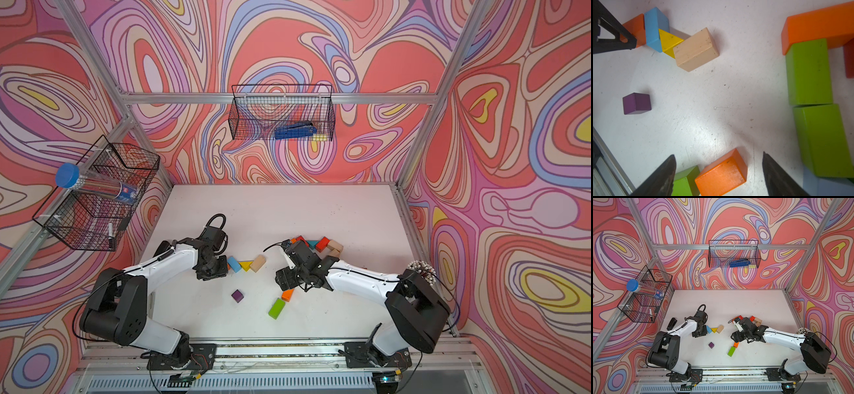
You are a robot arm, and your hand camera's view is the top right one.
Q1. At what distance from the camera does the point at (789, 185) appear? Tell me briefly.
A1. From the lens, the point at (789, 185) is about 66mm away.

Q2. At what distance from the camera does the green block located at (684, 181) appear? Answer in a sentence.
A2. From the lens, the green block located at (684, 181) is about 144mm away.

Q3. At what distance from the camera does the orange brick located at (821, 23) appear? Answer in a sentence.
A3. From the lens, the orange brick located at (821, 23) is about 116mm away.

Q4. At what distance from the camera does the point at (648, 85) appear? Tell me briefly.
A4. From the lens, the point at (648, 85) is about 213mm away.

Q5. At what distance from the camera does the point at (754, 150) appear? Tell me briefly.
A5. From the lens, the point at (754, 150) is about 152mm away.

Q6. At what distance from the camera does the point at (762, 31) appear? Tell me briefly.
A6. From the lens, the point at (762, 31) is about 161mm away.

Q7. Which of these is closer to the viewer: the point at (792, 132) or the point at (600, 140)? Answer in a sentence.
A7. Between the point at (792, 132) and the point at (600, 140), the one closer to the camera is the point at (792, 132).

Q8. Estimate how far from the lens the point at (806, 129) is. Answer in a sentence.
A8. From the viewpoint of this photo, the point at (806, 129) is 112mm away.

